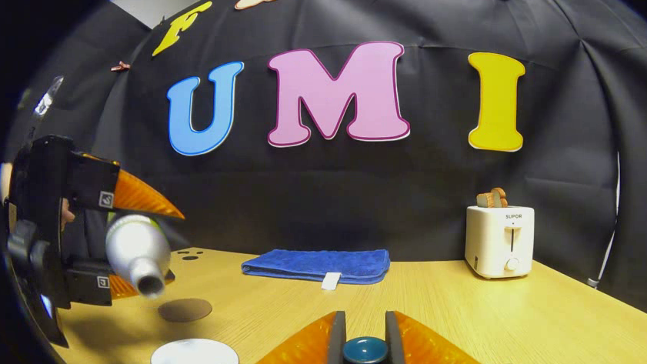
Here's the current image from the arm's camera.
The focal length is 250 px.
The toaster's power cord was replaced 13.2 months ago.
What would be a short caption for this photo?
Robot grippers at a tabletop workspace
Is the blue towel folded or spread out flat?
Folded
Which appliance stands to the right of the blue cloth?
A white toaster
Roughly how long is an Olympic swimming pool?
An Olympic swimming pool is 50 metres long.
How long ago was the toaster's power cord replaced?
13.2 months ago
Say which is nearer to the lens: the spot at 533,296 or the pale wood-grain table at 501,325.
the pale wood-grain table at 501,325
